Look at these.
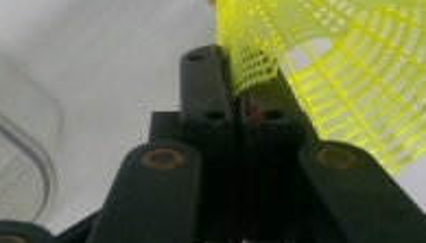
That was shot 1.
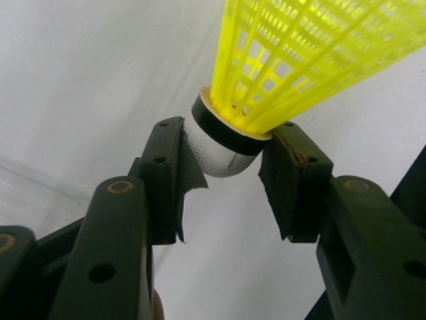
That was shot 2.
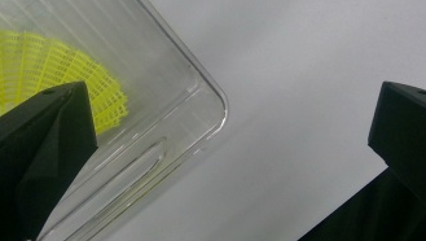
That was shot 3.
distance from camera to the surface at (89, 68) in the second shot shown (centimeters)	13.3
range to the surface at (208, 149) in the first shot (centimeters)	8.6
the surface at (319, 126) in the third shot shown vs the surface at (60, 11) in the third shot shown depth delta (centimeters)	4.6
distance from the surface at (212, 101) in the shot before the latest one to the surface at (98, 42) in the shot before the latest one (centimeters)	7.4
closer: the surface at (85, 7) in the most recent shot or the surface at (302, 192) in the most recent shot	surface at (85, 7) in the most recent shot
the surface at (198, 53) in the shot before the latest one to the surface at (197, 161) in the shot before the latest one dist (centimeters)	6.5
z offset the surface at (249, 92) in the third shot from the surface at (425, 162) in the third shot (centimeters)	10.8
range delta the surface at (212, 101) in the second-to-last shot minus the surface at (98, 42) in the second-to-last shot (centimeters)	-3.9
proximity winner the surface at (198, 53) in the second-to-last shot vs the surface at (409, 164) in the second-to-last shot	surface at (198, 53) in the second-to-last shot
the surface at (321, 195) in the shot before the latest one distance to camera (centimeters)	8.1
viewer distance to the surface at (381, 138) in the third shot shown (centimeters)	8.8
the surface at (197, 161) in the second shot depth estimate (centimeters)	9.8
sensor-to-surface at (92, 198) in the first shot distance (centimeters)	17.2
